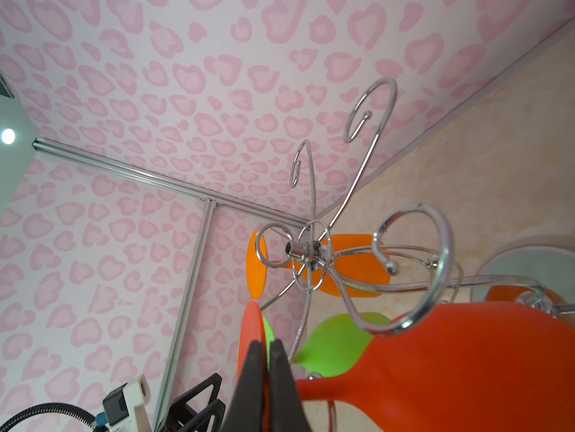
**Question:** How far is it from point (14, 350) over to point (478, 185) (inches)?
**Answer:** My estimate is 41.7 in.

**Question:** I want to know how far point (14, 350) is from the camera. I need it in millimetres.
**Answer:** Roughly 528 mm from the viewpoint.

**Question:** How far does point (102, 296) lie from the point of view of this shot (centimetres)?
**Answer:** Its depth is about 64.2 cm.

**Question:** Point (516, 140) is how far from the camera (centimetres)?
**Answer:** 39.8 cm, roughly.

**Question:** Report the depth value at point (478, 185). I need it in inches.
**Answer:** Somewhere near 17.0 in.

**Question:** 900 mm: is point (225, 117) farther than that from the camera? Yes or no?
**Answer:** no

